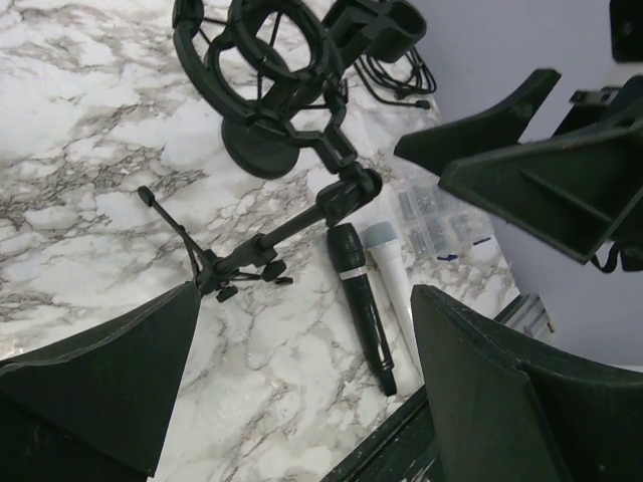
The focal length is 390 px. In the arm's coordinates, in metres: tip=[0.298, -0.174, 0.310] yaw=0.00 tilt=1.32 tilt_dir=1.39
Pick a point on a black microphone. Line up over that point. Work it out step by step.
Black microphone: at (345, 245)
Where the gripper would land: (141, 362)
Error right in the picture ≈ 0.216 m
Error up in the picture ≈ 0.157 m
Picture right, in the arm's axes = (cos(yaw), sin(yaw)) = (cos(0.00), sin(0.00)) = (1.000, 0.000)
Picture up, in the arm's axes = (-sin(yaw), cos(yaw)) = (0.000, 1.000)
Move = error right * picture right + error up * picture up = 0.216 * (1.000, 0.000) + 0.157 * (0.000, 1.000) = (0.216, 0.157) m
Target = tip + move = (0.298, -0.174) + (0.216, 0.157) = (0.514, -0.017) m
Length of the move = sqrt(0.216^2 + 0.157^2) = 0.267 m
Lined up already (within 0.02 m)? 0.267 >= 0.02, so no
